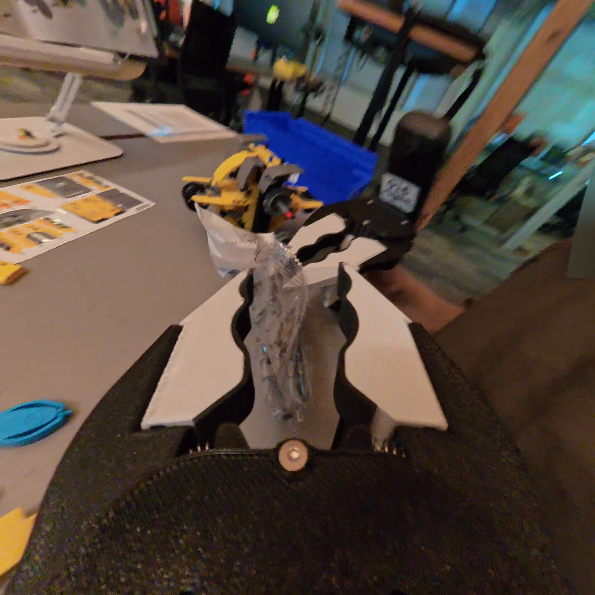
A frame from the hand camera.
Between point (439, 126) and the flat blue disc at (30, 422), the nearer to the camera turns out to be the flat blue disc at (30, 422).
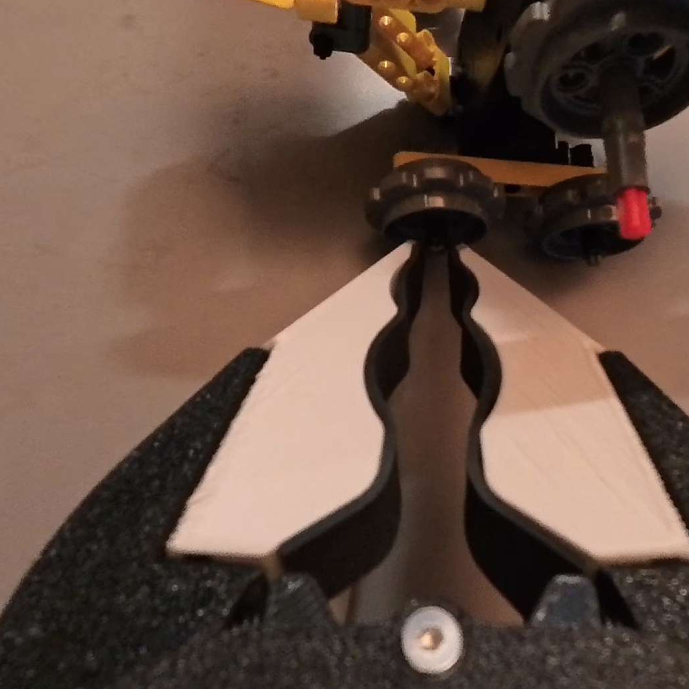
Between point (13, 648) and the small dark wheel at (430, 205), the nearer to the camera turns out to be point (13, 648).
